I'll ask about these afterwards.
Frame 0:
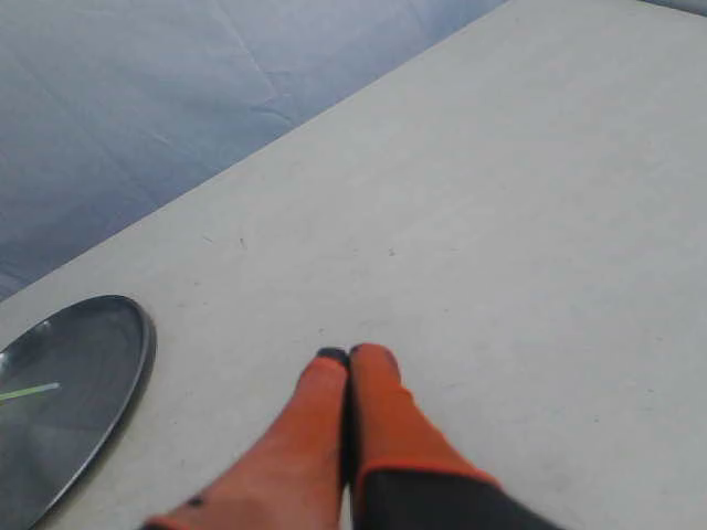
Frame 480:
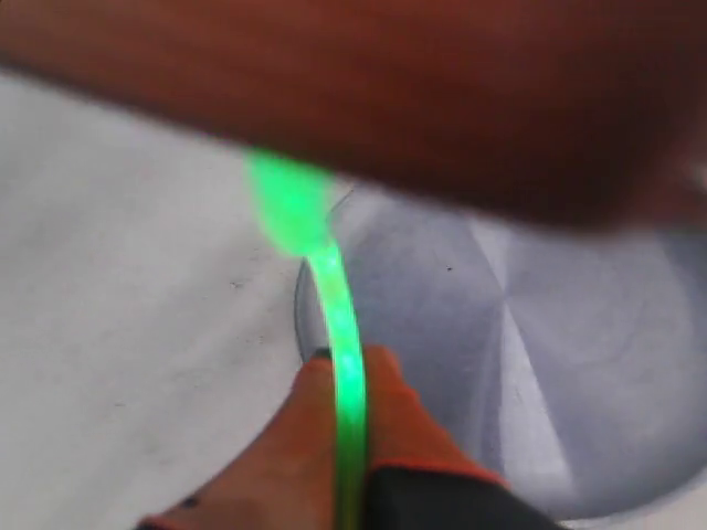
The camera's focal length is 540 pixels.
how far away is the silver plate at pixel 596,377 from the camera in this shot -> 31 centimeters
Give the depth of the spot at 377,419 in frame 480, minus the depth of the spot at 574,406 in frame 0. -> -19 centimeters
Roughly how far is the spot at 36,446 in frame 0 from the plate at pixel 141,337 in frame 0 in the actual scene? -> 12 centimeters
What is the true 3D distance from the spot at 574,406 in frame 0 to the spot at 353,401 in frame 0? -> 22 centimeters
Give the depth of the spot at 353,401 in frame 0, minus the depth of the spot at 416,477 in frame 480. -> 3 centimeters
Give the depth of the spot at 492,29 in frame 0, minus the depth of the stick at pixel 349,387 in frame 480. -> 55 centimeters
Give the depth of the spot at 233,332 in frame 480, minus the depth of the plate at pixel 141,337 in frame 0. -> -12 centimeters
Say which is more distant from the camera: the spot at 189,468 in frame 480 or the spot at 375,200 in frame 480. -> the spot at 375,200 in frame 480
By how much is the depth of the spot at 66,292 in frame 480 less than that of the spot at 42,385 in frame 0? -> 10 centimeters
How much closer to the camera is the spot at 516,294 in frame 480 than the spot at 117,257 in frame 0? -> 31 centimeters
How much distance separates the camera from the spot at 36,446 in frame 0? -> 45 centimeters
